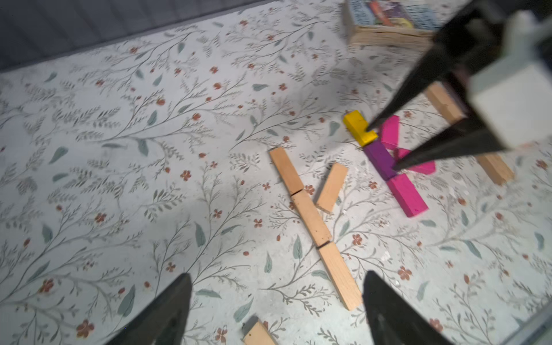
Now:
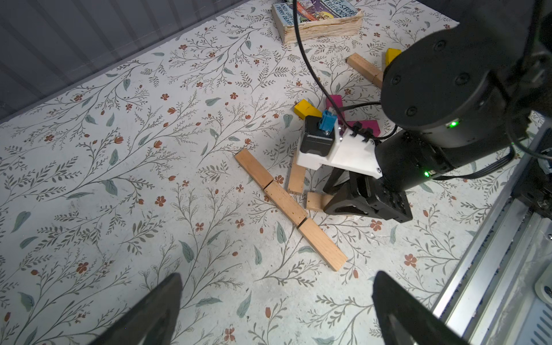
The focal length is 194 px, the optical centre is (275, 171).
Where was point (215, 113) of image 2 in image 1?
[259, 100]
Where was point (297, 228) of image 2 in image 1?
[317, 249]
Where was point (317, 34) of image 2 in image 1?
[389, 42]
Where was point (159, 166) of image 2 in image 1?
[193, 140]
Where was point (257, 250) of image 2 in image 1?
[269, 258]
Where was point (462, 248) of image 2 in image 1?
[502, 335]
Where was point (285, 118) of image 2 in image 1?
[331, 125]
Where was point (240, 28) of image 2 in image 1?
[306, 16]
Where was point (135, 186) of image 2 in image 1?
[166, 153]
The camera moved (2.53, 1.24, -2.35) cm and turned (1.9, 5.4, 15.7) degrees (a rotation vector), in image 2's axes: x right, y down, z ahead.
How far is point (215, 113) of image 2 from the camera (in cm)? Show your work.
Same point in image 1: (259, 100)
Lens distortion: small
Without the rotation = (259, 100) rotated by (-1.9, -5.4, -15.7) degrees = (223, 115)
Parallax in x = 223 − 215 = 8 px, too small to triangulate
Estimated depth ≈ 38.5 cm
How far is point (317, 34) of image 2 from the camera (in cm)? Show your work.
Same point in image 1: (389, 42)
Lens distortion: small, but non-square pixels can throw off triangulation
Estimated depth ≈ 46.9 cm
